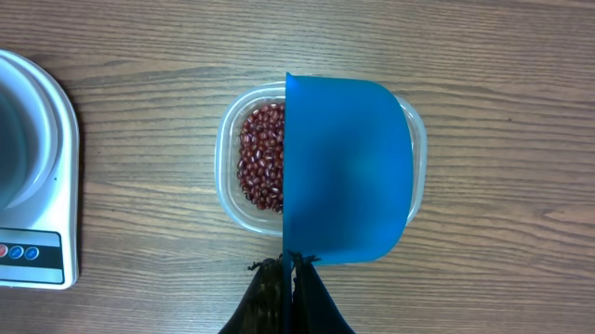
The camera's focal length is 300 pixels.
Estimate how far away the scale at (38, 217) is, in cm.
28.5
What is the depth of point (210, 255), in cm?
30.7
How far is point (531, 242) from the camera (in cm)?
31.5
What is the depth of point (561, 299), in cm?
32.1
